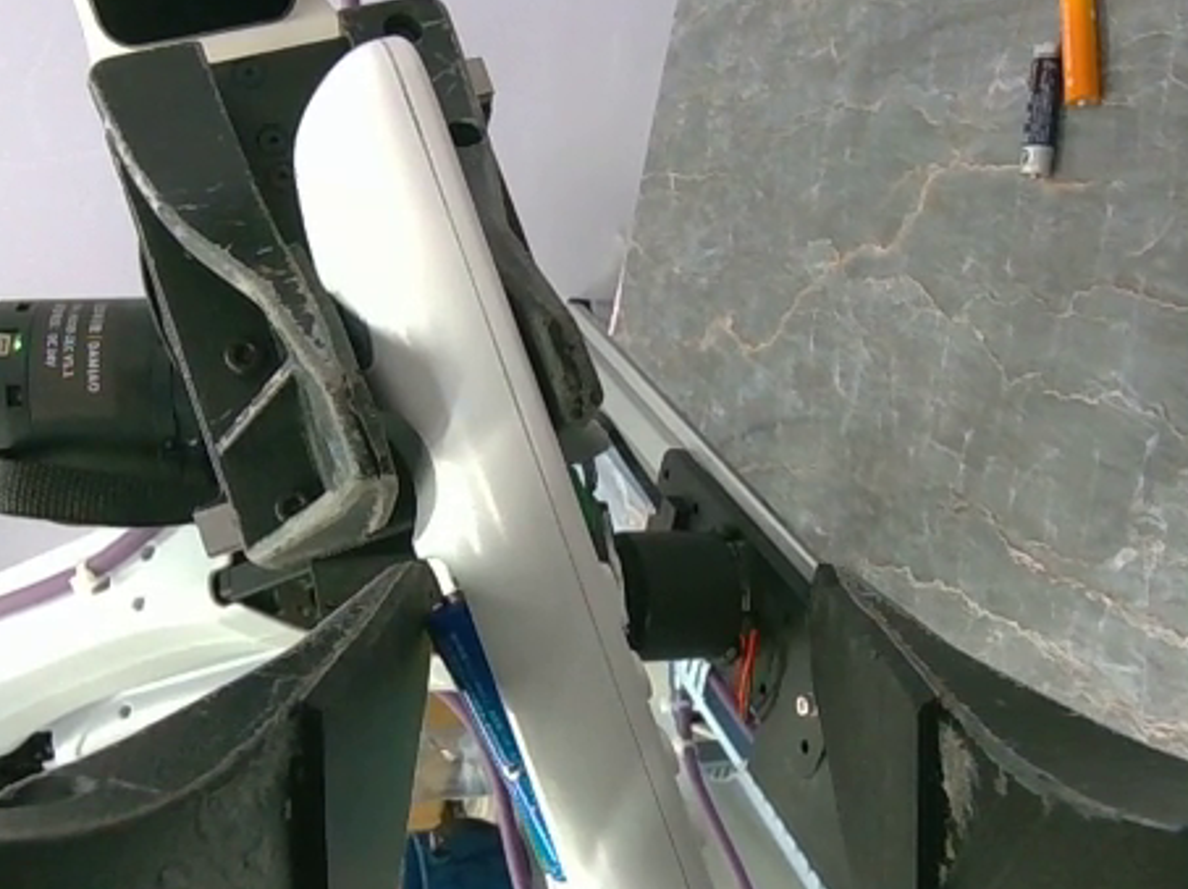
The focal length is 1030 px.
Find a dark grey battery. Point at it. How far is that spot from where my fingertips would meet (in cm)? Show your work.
Where the fingertips would meet: at (619, 589), depth: about 14.9 cm
Dark grey battery: at (1045, 61), depth: about 33.5 cm
Ahead = object depth - fingertip depth = 33.5 - 14.9 = 18.6 cm
Right of the fingertips: about 13.7 cm
Down from the fingertips: about -15.0 cm
Distance = sqrt(ahead^2 + right^2 + down^2) = sqrt(18.6^2 + 13.7^2 + (-15.0)^2) = 27.5 cm
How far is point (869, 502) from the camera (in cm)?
42.6
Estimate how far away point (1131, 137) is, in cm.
31.1
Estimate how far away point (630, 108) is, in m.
0.68
